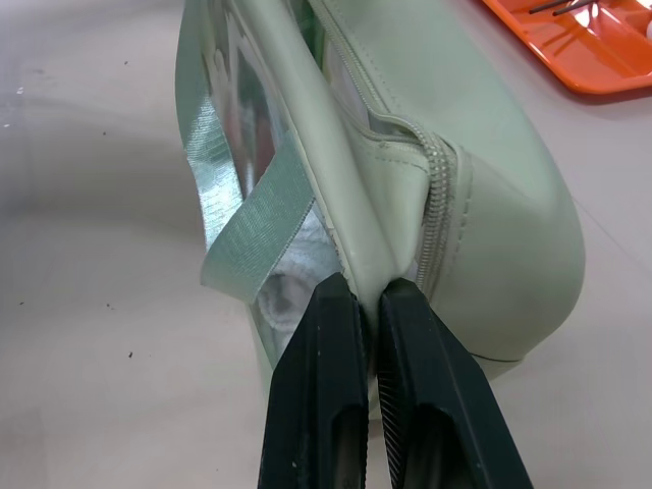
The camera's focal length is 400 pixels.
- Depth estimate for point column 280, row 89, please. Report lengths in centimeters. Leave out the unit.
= 9.9
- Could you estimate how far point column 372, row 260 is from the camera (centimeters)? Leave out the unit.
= 8.0
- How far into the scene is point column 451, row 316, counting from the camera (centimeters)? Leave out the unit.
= 11.0
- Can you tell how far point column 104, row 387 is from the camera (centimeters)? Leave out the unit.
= 20.1
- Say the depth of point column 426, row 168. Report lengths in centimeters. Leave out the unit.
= 8.9
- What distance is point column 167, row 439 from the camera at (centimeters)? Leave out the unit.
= 19.0
